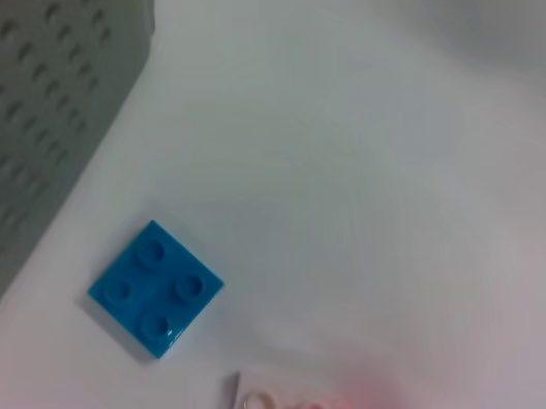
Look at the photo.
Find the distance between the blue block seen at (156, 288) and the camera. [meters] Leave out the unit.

0.197

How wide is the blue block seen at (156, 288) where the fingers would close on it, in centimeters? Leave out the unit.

3.0

